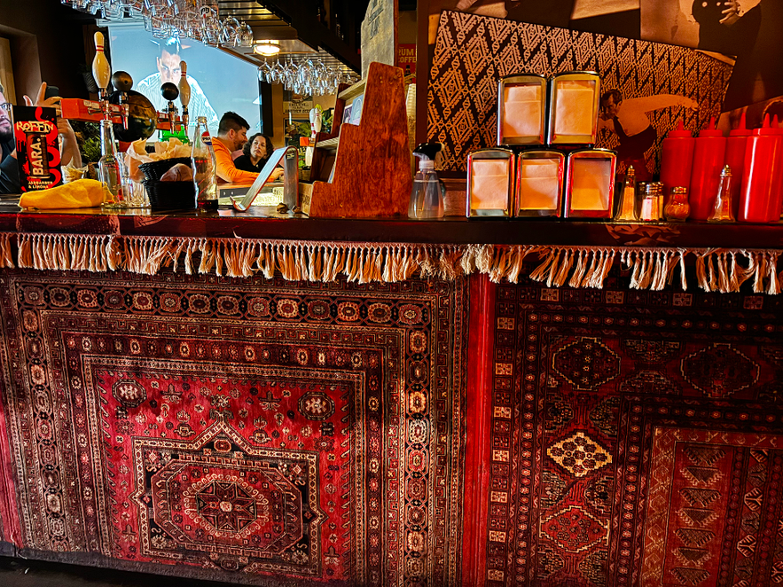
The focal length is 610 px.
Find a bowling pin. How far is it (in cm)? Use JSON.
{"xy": [101, 64], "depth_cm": 171.8}
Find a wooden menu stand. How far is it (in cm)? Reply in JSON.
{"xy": [367, 153], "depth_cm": 148.1}
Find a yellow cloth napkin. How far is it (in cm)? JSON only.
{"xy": [66, 196], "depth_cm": 161.7}
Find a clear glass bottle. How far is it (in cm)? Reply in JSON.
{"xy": [204, 168], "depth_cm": 168.9}
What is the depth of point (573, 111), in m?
1.408
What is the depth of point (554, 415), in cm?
156.9
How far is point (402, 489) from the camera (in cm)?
165.2
